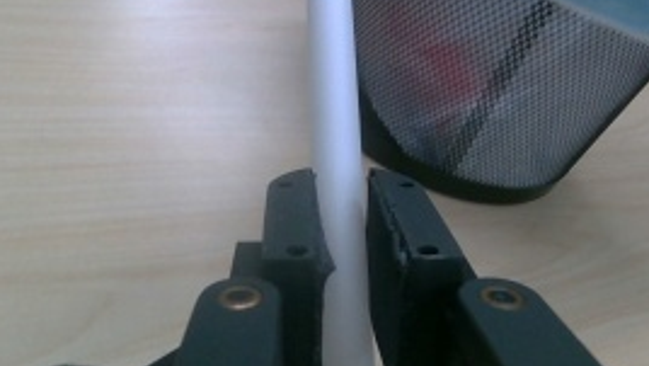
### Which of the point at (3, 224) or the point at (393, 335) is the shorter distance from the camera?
It looks like the point at (393, 335) is nearer.

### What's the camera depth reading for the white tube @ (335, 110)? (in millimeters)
I'd say 118 mm.

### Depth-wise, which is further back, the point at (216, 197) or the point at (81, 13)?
The point at (81, 13) lies farther out.

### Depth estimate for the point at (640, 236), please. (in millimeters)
I'd estimate 365 mm.

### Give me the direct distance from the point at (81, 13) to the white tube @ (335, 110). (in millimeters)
They're about 314 mm apart.

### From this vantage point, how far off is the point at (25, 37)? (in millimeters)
The camera is 316 mm from the point at (25, 37).

